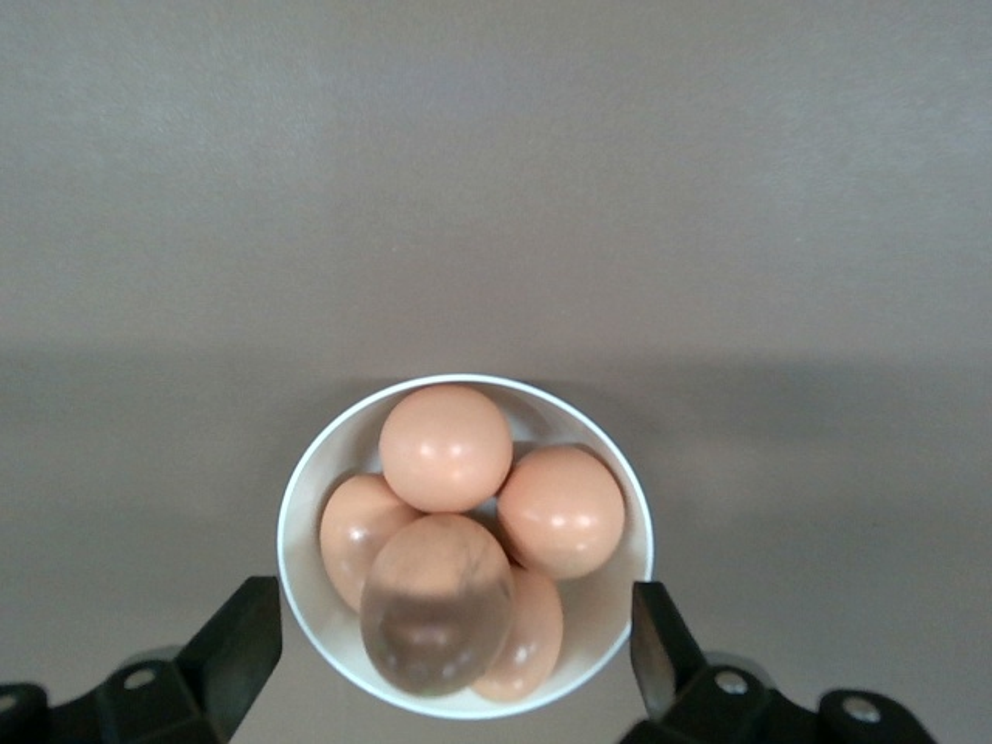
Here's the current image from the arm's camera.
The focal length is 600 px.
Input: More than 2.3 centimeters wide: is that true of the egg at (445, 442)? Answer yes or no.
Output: Yes
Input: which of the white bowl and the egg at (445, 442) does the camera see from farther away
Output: The white bowl
